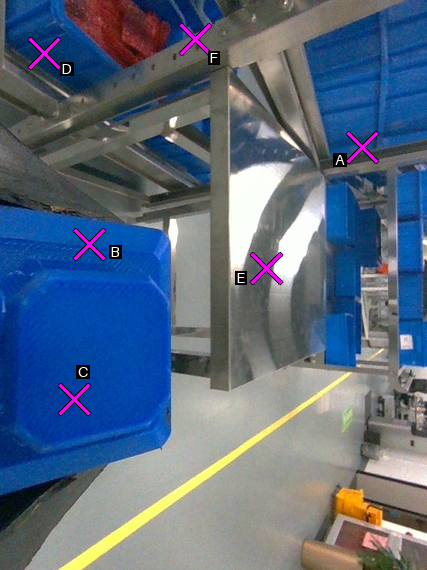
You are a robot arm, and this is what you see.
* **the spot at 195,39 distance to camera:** 59.3 cm
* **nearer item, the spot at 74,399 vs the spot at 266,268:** The spot at 74,399
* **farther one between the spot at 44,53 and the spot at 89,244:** The spot at 44,53
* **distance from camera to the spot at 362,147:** 108.9 cm
